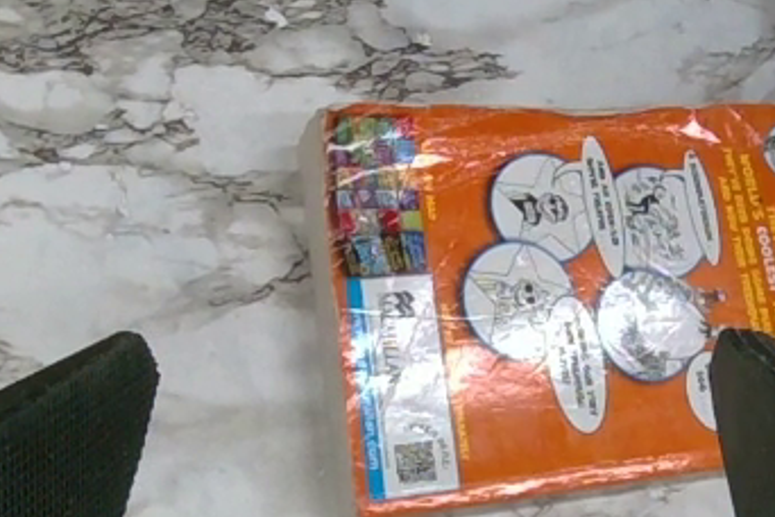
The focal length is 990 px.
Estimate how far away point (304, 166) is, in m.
0.33
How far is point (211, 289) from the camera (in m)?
0.32
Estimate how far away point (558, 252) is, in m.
0.33
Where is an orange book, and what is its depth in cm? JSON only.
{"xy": [592, 298], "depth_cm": 32.8}
